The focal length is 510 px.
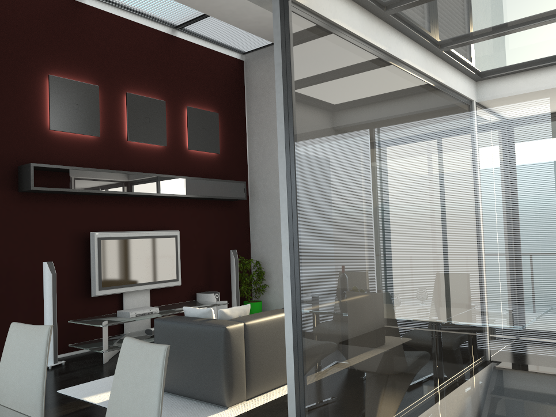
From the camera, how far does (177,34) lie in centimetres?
793

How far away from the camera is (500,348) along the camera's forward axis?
2.07m

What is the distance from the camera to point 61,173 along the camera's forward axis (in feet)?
20.6

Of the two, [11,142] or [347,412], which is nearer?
[347,412]

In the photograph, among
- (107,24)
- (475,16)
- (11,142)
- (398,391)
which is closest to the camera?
(475,16)

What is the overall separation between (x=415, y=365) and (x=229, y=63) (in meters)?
7.42

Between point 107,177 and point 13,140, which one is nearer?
point 13,140

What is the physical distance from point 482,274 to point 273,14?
5.73ft

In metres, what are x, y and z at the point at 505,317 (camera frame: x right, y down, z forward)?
(0.91, 0.44, 2.06)

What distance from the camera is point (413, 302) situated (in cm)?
230

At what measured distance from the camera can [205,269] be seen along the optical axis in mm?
8073

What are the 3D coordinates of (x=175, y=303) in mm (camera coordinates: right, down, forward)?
(-1497, 1392, 7427)

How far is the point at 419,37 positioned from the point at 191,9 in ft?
18.8

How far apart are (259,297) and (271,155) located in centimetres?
239

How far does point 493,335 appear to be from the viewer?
2083 mm

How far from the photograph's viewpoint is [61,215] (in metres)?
6.25

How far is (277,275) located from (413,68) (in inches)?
257

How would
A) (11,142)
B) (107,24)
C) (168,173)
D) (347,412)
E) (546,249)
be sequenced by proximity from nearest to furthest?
(546,249) < (347,412) < (11,142) < (107,24) < (168,173)

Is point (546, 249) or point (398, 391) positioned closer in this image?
point (546, 249)

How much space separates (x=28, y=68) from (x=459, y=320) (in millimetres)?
5792

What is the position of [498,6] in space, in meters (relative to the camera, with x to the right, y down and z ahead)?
(0.90, -0.82, 2.10)

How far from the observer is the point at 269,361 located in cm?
442

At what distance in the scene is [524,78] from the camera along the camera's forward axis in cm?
203
